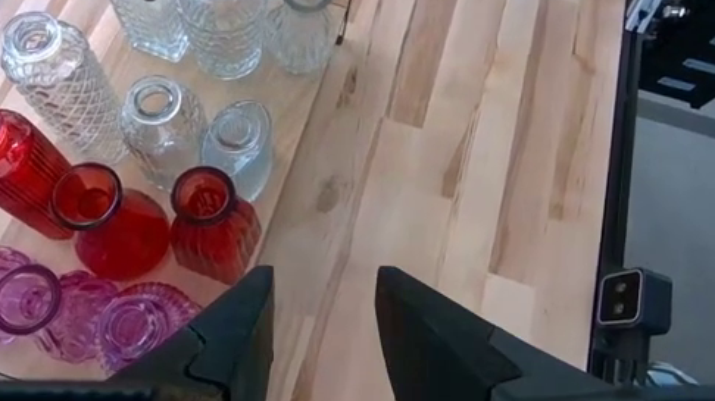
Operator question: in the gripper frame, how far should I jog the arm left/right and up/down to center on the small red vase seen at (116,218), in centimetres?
Left 11.9 centimetres, down 5.4 centimetres
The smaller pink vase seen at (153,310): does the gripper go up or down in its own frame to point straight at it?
Down
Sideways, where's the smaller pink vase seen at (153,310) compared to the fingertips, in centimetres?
Left 8.1 centimetres
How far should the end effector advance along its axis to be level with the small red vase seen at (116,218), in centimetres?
18.2 centimetres
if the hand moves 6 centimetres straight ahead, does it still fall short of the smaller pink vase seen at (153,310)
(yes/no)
Yes
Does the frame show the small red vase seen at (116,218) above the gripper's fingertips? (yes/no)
Yes
